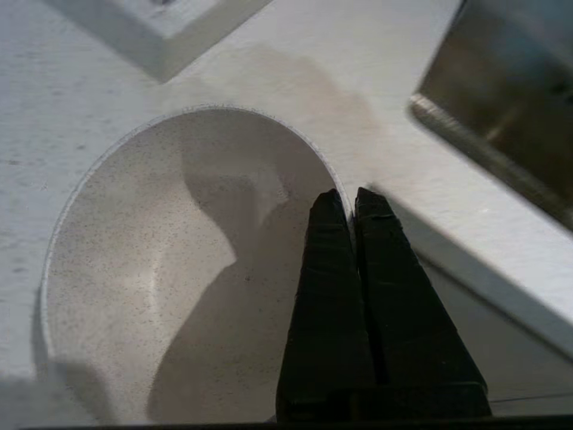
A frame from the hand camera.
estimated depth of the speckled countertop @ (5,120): 0.251 meters
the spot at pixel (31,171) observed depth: 0.239 meters
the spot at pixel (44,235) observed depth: 0.225 meters
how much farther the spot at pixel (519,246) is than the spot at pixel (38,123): 0.116 meters
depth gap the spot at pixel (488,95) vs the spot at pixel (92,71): 0.403 meters
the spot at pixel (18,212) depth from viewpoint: 0.227 meters
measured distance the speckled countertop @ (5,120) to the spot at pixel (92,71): 0.065 meters
